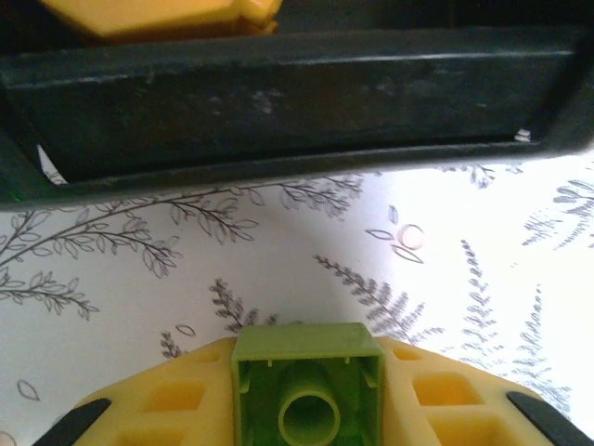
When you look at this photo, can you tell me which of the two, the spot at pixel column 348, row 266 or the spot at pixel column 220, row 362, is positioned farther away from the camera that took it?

The spot at pixel column 348, row 266

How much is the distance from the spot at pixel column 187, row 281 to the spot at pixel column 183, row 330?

1.3 cm

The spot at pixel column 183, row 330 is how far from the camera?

9.7 cm

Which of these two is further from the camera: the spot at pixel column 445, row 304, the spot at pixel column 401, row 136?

The spot at pixel column 445, row 304

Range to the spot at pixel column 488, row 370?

10.8 cm

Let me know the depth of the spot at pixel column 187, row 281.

9.7 cm

